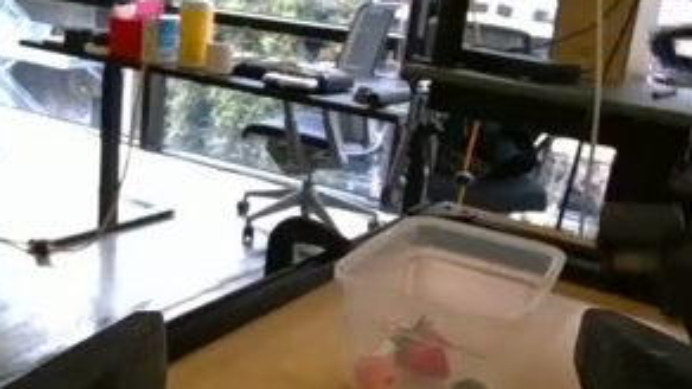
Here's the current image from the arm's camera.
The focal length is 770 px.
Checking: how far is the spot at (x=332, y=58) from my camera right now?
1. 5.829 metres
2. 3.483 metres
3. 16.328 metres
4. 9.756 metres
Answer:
2. 3.483 metres
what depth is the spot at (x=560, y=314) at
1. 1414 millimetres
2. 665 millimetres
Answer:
2. 665 millimetres
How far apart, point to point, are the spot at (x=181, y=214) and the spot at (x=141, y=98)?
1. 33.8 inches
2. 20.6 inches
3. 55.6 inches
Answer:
1. 33.8 inches
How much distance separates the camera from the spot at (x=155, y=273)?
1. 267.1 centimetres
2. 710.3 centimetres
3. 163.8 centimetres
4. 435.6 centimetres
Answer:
1. 267.1 centimetres
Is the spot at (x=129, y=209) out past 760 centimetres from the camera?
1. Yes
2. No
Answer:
2. No
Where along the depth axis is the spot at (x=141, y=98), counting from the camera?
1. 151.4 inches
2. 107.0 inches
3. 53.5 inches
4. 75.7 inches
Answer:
1. 151.4 inches
